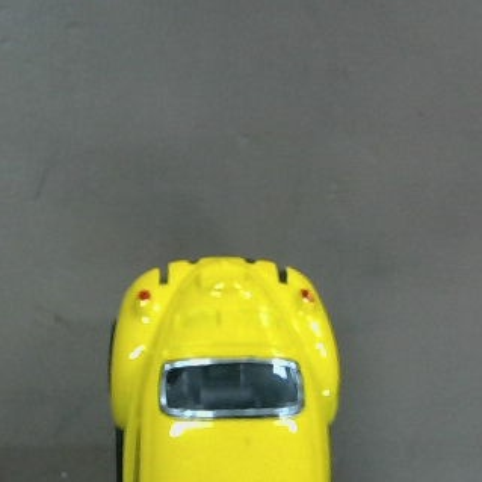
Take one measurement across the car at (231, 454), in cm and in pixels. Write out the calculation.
True size ≈ 3.8 cm
Edge pixels: (121, 454), (328, 454)
Size in pixels = 328 - 121 = 207 px
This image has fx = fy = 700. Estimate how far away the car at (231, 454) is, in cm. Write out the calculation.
Depth = focal length × true size / size in pixels = 700 × 3.8 / 207 = 12.9 cm
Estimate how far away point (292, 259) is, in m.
0.178
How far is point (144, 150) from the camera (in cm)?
17.2
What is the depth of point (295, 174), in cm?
17.4
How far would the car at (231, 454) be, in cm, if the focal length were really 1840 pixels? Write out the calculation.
Depth = focal length × true size / size in pixels = 1840 × 3.8 / 207 = 33.8 cm
